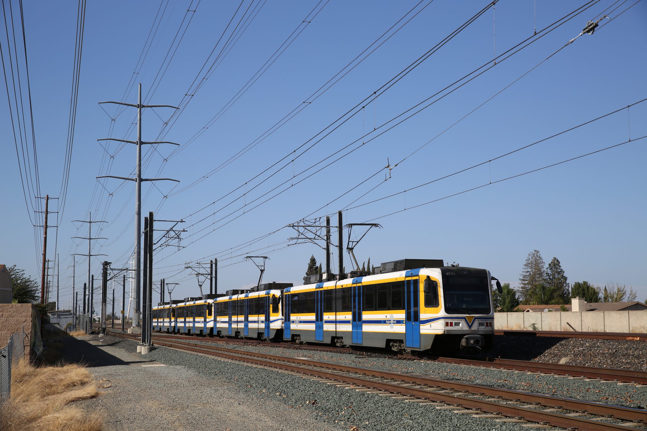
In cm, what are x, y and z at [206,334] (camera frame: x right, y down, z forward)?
(-979, 996, 5150)

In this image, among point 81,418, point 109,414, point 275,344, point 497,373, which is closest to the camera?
point 81,418

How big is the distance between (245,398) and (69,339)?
1639 inches

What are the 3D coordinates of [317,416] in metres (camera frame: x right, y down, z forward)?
(-0.11, 3.48, 10.67)

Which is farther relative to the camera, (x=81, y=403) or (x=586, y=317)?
(x=586, y=317)

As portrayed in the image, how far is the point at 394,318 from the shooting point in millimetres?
22094

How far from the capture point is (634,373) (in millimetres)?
14477

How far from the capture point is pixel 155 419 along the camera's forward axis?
10570 millimetres

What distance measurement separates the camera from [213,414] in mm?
10914

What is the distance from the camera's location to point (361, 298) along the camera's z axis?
24.5 metres

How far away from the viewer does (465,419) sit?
32.5 feet

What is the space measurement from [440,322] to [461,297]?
1.18m

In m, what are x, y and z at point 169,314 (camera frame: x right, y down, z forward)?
(-15.77, 10.14, 62.91)

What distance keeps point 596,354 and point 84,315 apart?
65832mm

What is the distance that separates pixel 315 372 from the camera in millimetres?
16641

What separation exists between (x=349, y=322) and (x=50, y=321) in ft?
159

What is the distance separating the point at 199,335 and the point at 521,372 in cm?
4131

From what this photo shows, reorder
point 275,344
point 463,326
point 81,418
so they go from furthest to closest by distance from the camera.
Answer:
point 275,344, point 463,326, point 81,418

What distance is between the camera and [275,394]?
13273 millimetres

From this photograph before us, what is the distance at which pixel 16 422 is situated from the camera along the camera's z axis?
842 centimetres

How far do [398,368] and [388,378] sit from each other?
3496 millimetres

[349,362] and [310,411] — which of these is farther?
[349,362]

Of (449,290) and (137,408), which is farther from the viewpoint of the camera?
(449,290)
